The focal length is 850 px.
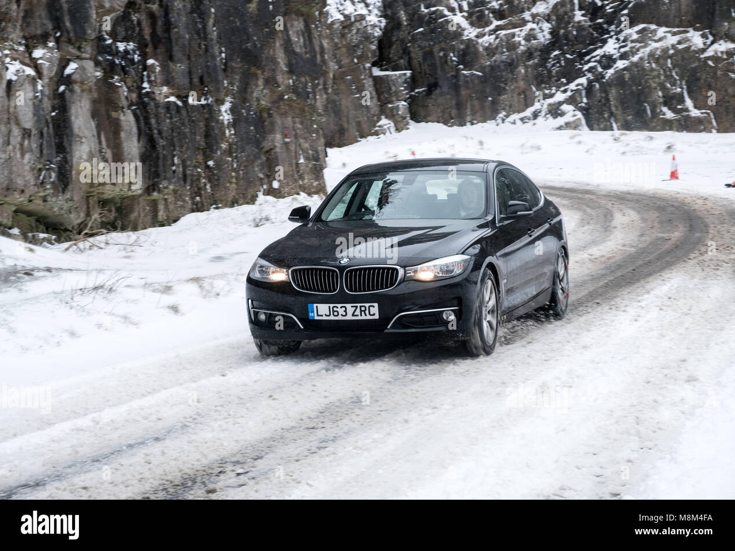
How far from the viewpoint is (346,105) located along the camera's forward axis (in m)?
49.8

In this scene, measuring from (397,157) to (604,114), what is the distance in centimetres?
1544

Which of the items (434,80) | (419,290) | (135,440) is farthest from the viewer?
(434,80)

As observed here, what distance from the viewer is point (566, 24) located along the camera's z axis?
51169 mm

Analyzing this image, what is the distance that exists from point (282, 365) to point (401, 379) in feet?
3.72

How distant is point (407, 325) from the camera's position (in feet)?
21.5

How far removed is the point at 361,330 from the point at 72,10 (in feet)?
36.3

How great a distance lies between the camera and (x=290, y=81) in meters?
21.5

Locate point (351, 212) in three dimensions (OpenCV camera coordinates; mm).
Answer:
(-146, -589, 7973)

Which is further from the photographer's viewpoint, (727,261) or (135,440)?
(727,261)

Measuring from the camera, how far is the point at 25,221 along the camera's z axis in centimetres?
1399

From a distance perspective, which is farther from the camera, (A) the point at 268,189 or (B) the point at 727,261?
(A) the point at 268,189

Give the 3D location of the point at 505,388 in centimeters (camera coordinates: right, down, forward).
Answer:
(95, 78, 584)

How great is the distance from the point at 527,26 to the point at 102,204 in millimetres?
41492

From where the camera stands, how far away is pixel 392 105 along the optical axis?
174 feet

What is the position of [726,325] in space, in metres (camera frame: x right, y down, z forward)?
(3.18, 0.44, 7.52)

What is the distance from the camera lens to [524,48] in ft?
170

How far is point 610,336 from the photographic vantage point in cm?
733

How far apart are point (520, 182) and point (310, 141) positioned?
1336cm

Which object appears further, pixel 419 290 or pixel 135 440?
pixel 419 290

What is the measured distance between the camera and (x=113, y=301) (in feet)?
29.2

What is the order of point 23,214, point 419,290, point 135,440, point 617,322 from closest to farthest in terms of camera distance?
point 135,440, point 419,290, point 617,322, point 23,214

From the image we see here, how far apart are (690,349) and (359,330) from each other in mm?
2622
